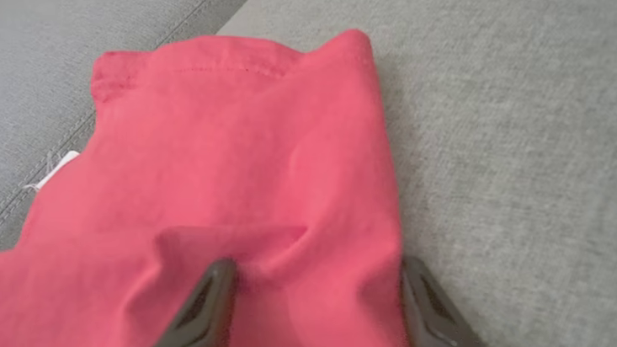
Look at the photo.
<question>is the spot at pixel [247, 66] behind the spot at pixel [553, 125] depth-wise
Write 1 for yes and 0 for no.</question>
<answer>1</answer>
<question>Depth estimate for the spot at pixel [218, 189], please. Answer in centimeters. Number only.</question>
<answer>13.0</answer>
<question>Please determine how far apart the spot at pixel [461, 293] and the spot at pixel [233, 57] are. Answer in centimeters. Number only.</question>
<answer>12.8</answer>
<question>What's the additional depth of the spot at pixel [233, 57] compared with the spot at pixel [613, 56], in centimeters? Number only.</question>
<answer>5.2</answer>
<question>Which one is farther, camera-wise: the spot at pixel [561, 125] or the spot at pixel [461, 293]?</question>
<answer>spot at pixel [561, 125]</answer>
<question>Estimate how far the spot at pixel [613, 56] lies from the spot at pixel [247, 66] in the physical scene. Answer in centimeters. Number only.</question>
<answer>12.3</answer>
